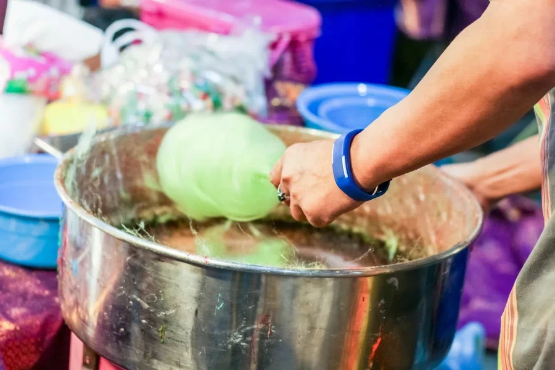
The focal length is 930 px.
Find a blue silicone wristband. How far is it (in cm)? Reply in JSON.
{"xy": [348, 171], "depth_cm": 105.0}
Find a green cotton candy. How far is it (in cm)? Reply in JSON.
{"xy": [219, 167], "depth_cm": 128.8}
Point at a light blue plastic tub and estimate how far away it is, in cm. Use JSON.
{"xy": [348, 106], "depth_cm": 179.2}
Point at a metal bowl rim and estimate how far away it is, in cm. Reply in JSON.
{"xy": [270, 269], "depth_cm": 103.3}
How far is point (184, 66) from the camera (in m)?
1.680
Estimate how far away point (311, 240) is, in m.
1.426
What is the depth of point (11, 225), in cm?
129.9
